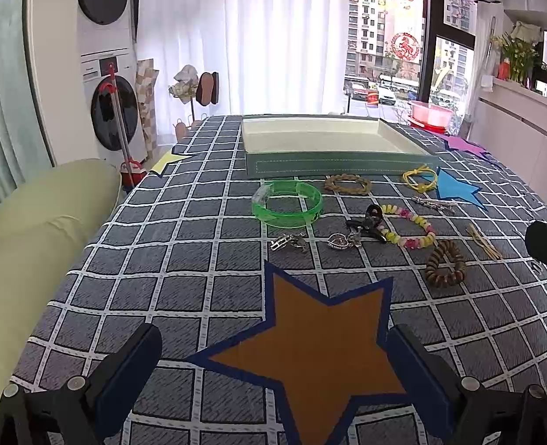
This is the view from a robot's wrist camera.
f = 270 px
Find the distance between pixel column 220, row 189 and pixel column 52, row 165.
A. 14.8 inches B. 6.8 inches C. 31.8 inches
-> C.
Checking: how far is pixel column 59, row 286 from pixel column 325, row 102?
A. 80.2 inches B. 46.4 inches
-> A.
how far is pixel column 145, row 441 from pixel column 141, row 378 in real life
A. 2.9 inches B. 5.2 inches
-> A.
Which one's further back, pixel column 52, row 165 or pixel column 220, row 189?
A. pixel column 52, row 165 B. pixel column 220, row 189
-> A.
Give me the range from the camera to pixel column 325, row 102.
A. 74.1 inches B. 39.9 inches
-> A.
